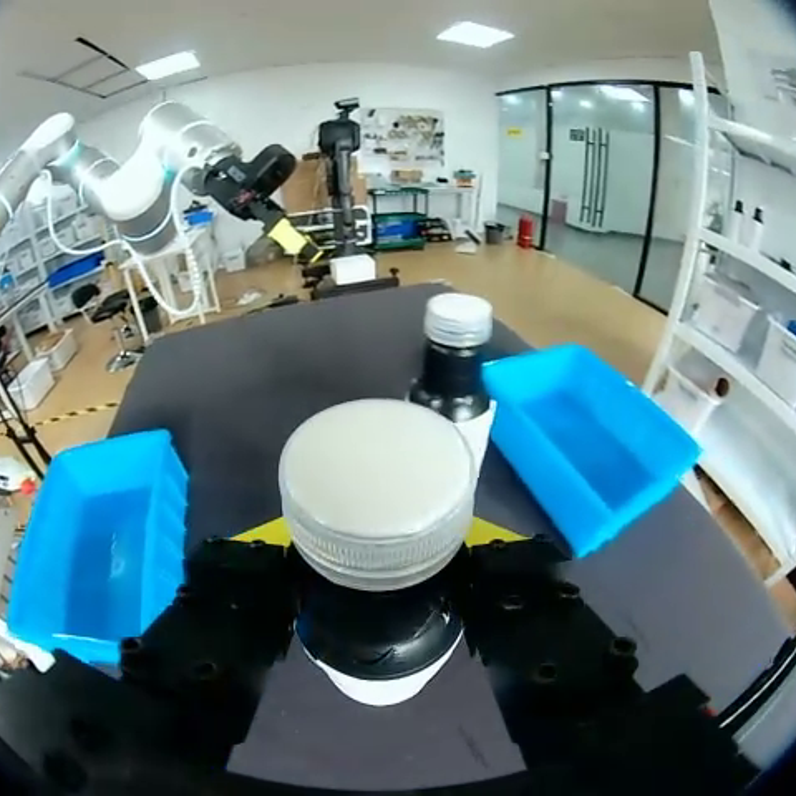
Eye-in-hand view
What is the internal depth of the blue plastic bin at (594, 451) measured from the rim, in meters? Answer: 0.065 m.
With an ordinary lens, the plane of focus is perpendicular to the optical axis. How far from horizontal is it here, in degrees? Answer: 52°.
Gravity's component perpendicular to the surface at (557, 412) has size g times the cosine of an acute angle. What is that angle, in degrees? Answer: 3°.
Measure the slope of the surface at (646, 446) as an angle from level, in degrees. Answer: 84°.
